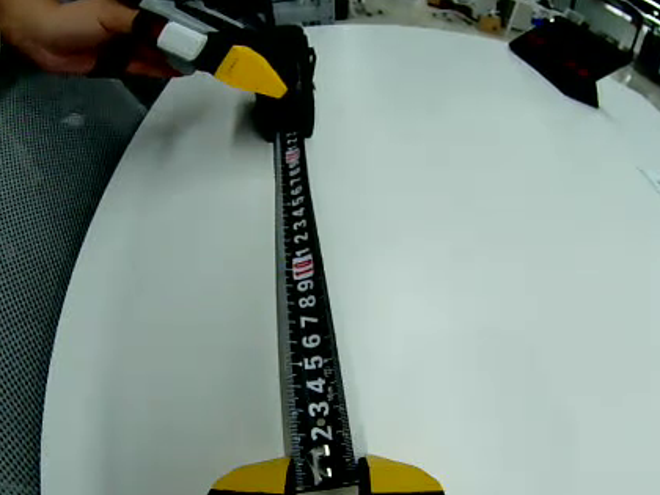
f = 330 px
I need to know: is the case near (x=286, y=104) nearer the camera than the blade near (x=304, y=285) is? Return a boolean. false
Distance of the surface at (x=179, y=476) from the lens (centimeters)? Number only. 11.1
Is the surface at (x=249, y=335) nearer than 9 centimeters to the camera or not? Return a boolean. false
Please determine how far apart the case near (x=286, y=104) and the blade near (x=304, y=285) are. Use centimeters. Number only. 14.9
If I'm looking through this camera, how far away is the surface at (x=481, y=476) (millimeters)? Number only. 109
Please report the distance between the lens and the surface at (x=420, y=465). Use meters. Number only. 0.115
